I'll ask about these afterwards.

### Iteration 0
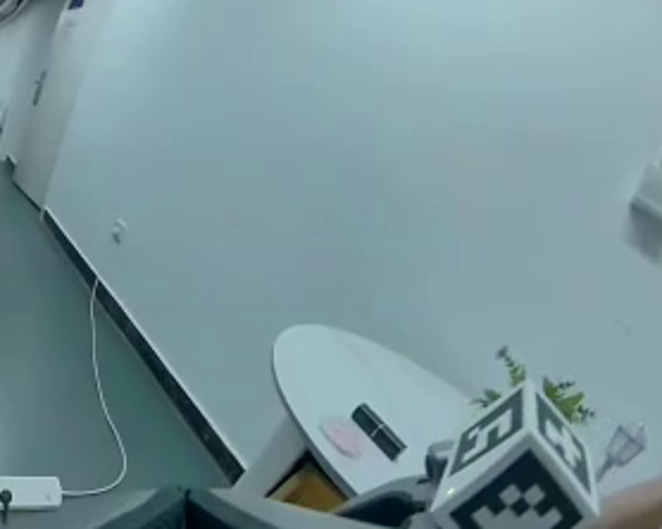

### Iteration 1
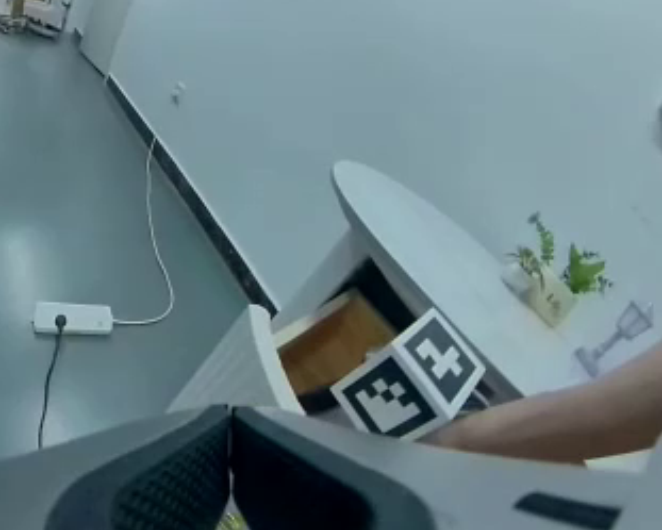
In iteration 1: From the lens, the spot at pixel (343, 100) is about 1.0 metres away.
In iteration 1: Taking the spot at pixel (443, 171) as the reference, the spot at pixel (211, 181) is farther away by 0.5 metres.
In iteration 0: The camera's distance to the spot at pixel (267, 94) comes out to 1.3 metres.
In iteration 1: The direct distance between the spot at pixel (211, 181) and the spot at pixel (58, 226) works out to 0.7 metres.
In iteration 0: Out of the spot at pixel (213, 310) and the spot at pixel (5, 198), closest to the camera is the spot at pixel (213, 310).
